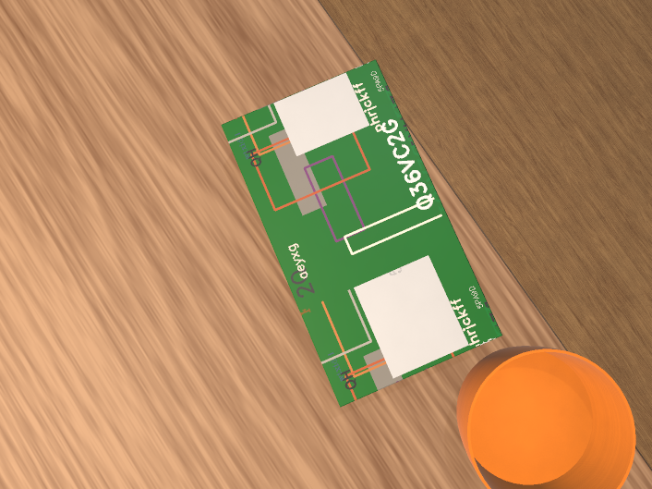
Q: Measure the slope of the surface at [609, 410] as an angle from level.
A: 84 deg
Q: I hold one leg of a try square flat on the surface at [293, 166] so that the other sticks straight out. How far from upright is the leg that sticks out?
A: 0 deg
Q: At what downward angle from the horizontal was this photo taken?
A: 86 deg
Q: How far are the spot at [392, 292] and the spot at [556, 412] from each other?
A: 18.5 centimetres
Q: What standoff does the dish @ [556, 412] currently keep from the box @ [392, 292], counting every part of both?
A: 1.9 centimetres
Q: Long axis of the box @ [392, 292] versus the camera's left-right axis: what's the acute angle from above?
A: 67 deg
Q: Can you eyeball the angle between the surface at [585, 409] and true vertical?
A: 90 deg
